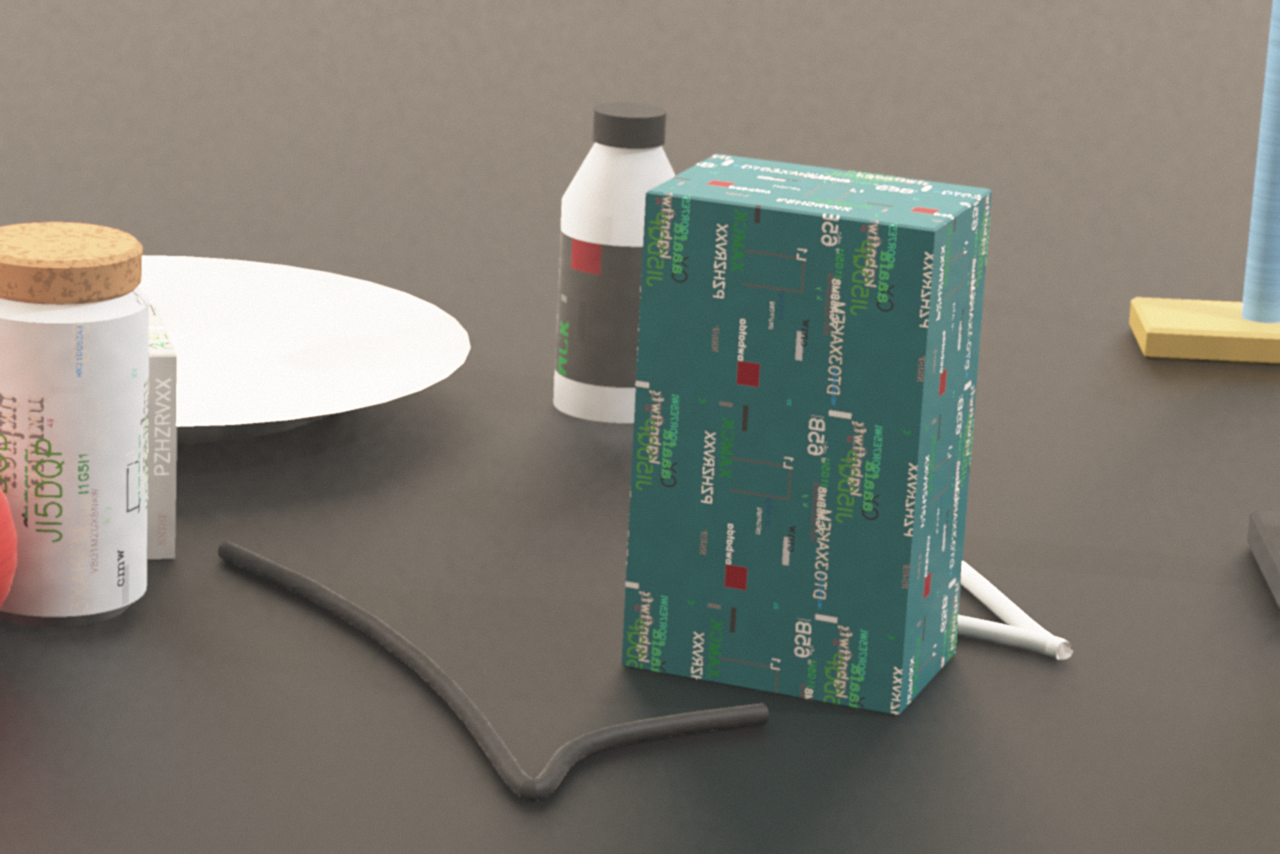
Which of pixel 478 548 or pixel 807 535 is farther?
pixel 478 548

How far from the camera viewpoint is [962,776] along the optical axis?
112.2 cm

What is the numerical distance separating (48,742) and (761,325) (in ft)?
0.857

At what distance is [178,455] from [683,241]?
32.5 centimetres

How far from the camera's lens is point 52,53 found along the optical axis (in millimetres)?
2172

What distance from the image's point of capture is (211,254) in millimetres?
1714

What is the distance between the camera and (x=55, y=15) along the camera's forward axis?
229.3 cm

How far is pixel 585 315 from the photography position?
146.8 cm

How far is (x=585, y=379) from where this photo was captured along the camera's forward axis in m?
1.475

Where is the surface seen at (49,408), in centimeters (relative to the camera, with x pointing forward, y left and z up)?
(118.2, 19.5, 0.6)

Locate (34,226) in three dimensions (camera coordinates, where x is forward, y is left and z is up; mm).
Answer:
(1216, 205, 68)

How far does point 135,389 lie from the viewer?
47.24 inches

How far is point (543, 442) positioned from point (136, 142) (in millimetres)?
574

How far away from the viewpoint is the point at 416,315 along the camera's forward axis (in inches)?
60.77

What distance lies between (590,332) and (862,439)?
13.20 inches

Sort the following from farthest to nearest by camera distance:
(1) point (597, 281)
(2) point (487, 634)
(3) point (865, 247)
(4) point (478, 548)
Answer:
(1) point (597, 281) → (4) point (478, 548) → (2) point (487, 634) → (3) point (865, 247)

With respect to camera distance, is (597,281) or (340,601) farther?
(597,281)

